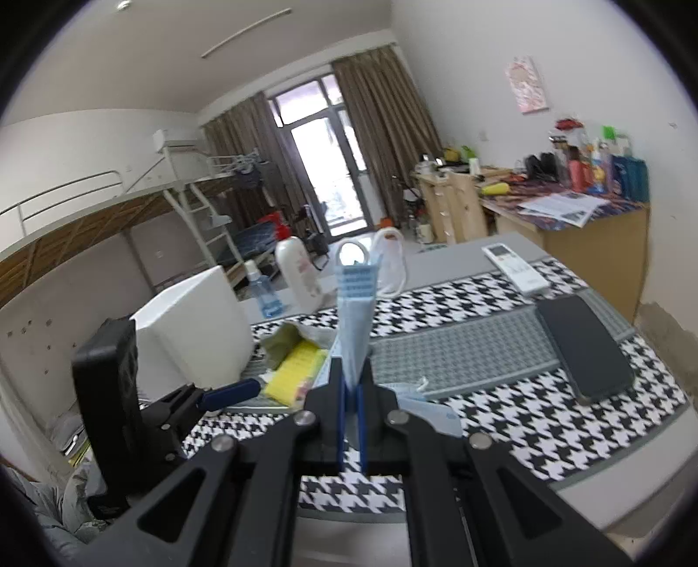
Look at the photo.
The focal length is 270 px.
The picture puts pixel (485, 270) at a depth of 1.4 ft.
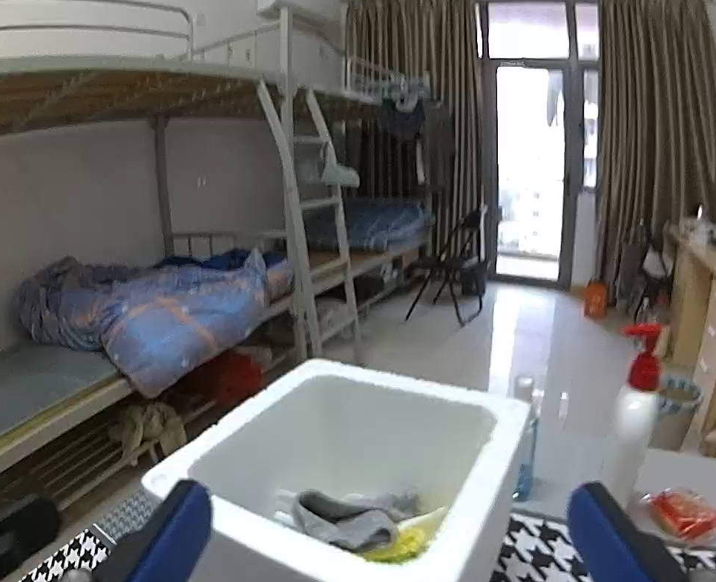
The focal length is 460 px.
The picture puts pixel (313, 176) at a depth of 7.2 ft.
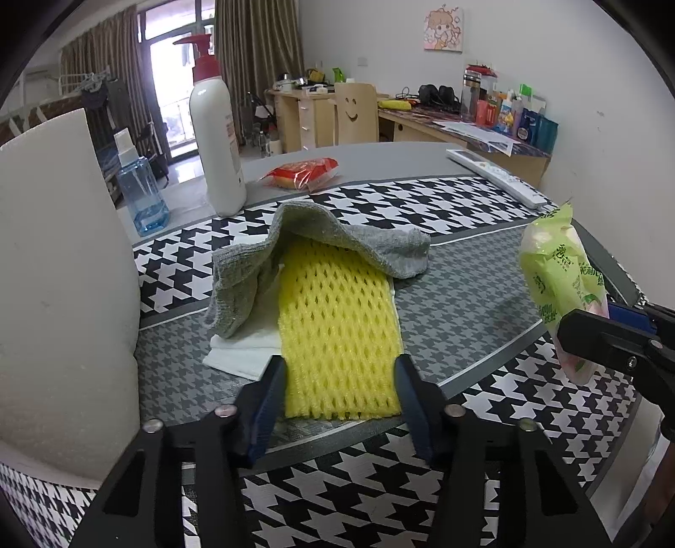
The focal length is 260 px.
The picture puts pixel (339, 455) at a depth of 0.4 ft.
